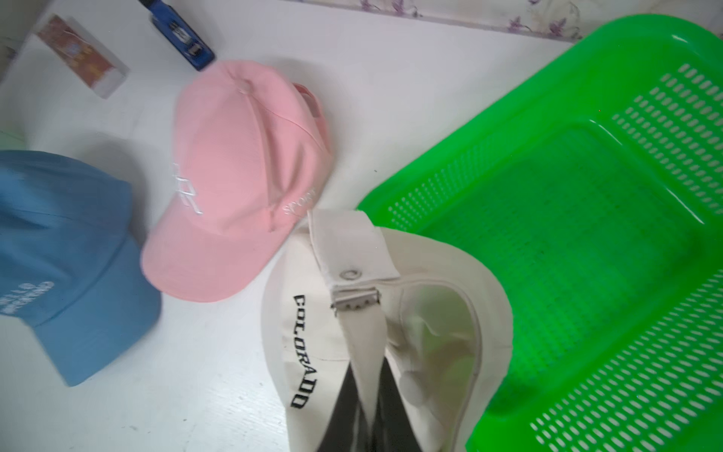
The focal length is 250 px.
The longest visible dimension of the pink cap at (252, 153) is 0.25 m.
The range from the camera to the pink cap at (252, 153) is 0.25 m.
